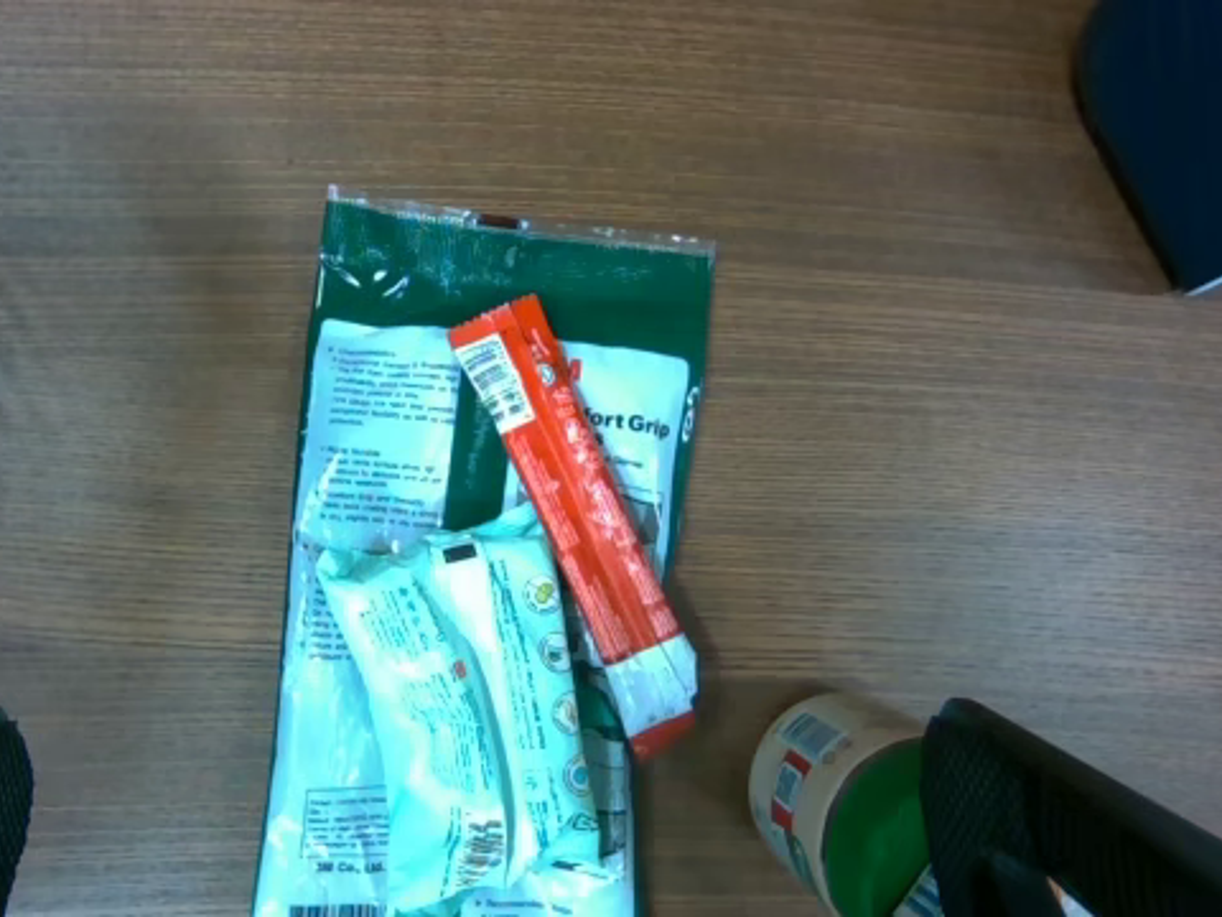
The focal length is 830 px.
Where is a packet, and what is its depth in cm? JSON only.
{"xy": [444, 607], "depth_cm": 25.7}
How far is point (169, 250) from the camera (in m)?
0.293
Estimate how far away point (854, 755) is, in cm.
24.6
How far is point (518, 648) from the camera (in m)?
0.260
